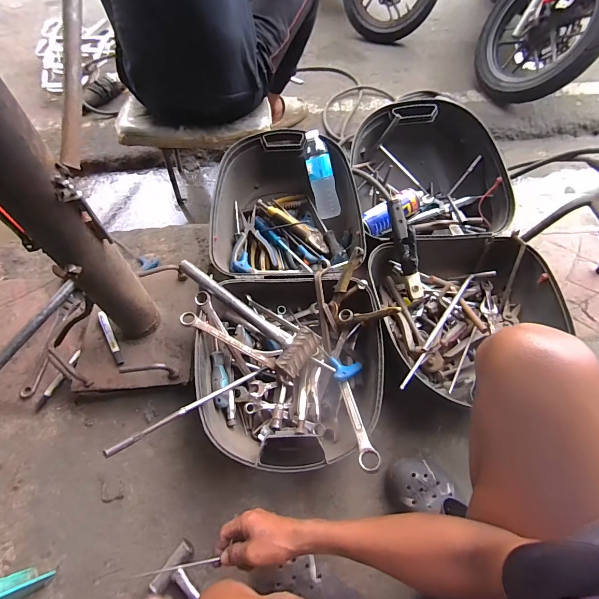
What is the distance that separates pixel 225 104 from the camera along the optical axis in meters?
0.958

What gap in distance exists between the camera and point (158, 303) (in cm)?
77.7

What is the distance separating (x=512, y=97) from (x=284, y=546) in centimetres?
186.3

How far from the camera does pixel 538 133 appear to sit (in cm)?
147.2

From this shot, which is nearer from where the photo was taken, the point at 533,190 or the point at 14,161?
the point at 14,161

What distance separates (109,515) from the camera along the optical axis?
60.9cm

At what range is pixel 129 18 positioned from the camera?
834 millimetres

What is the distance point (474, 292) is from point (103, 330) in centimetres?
89.1

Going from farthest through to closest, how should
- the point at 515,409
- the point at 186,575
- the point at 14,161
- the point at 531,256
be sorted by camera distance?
the point at 531,256, the point at 186,575, the point at 14,161, the point at 515,409

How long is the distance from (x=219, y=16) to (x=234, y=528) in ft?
3.662

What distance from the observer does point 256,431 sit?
65.2 centimetres

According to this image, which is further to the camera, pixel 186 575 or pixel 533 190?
pixel 533 190

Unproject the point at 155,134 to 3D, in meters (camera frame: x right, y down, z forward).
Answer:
(-0.439, -0.502, 0.991)

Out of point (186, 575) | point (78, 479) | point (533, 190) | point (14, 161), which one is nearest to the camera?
point (14, 161)

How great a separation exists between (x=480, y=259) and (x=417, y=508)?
579mm

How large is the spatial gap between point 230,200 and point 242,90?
340mm

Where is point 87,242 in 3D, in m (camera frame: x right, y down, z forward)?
(-0.321, -0.086, 0.493)

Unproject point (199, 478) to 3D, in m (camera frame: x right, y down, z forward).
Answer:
(-0.195, 0.350, 0.637)

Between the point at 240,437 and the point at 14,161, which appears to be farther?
the point at 240,437

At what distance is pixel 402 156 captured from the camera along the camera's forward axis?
1.007 meters

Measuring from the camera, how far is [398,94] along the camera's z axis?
4.974 feet

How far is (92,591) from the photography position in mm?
555

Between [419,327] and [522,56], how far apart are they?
1.487 meters
